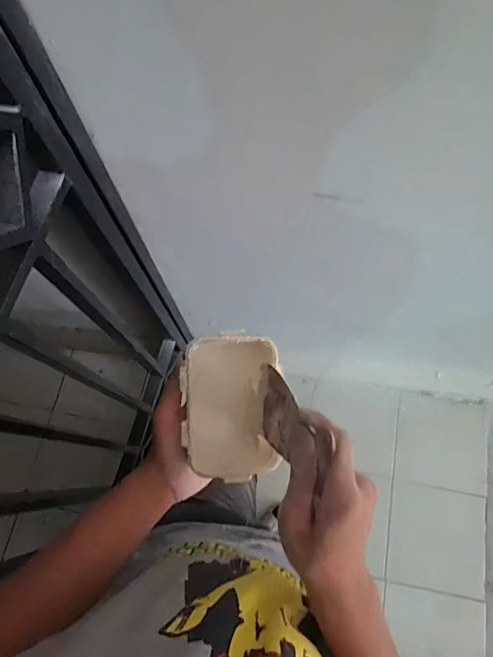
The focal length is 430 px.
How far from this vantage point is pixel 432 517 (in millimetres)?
1458

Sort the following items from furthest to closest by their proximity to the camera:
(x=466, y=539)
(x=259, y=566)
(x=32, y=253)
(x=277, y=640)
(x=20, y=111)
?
(x=466, y=539)
(x=32, y=253)
(x=20, y=111)
(x=259, y=566)
(x=277, y=640)

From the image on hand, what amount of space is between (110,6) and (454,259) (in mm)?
1244

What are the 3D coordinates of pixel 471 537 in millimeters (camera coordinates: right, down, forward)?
(719, 670, 1366)

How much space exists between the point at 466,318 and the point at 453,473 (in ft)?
1.759

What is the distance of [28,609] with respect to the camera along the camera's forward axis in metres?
0.355

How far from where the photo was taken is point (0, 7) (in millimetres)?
400

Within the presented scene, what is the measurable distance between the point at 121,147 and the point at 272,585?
0.607m

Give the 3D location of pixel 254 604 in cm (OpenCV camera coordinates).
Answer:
(0.7, 22.0, 34.0)

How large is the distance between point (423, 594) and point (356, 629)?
1331 millimetres

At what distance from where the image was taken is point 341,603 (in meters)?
0.323

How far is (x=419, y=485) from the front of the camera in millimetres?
1513

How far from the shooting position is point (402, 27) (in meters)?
0.856

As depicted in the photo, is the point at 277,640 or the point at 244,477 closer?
the point at 277,640

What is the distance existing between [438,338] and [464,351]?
0.102 meters

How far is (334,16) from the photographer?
841 millimetres

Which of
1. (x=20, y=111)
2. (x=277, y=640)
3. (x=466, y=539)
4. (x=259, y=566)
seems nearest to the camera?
(x=277, y=640)

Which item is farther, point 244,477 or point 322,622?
point 244,477

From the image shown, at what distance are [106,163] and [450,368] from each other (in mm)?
1307

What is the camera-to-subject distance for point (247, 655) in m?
0.291

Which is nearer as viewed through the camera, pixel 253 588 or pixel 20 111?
pixel 253 588

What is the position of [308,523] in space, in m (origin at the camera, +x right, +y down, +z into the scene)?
(0.047, 0.148, 0.325)

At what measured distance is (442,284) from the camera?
57.06 inches
